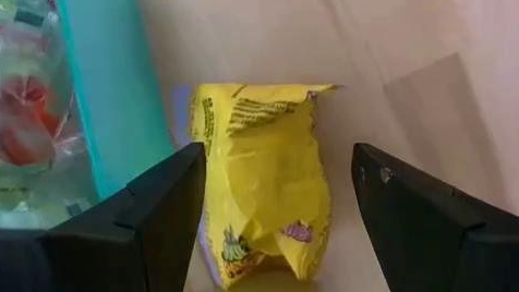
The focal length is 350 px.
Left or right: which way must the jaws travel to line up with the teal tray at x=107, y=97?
Left.

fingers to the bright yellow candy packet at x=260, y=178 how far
1 cm.

